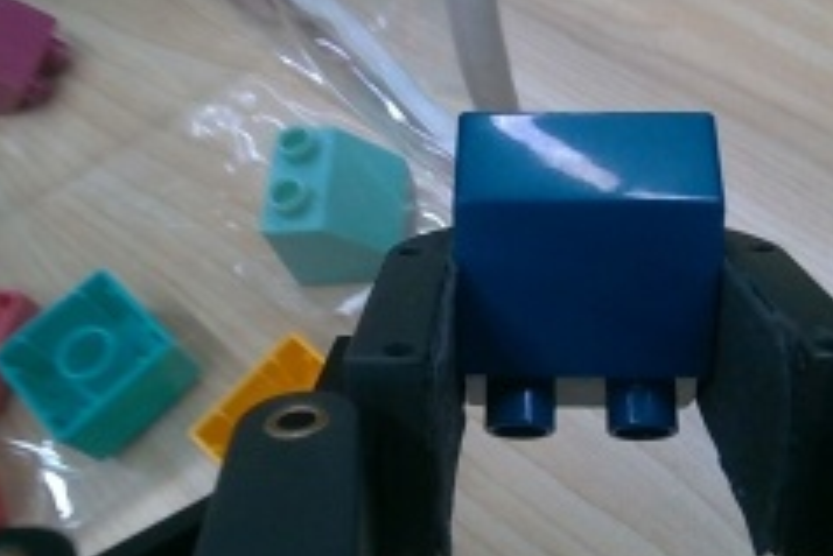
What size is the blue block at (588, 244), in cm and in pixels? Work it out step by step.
Physical span ~ 3.3 cm
Endpoints: (588, 113), (588, 379)
Span in the image = 379 - 113 = 266 px
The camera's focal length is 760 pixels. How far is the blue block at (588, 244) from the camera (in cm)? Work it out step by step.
Depth = focal length * physical span / span in the image = 760 * 3.3 / 266 = 9.4 cm
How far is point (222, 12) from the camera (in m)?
0.265
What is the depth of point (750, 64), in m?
0.240
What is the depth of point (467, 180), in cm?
9.1
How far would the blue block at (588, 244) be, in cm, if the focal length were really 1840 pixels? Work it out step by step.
Depth = focal length * physical span / span in the image = 1840 * 3.3 / 266 = 22.8 cm
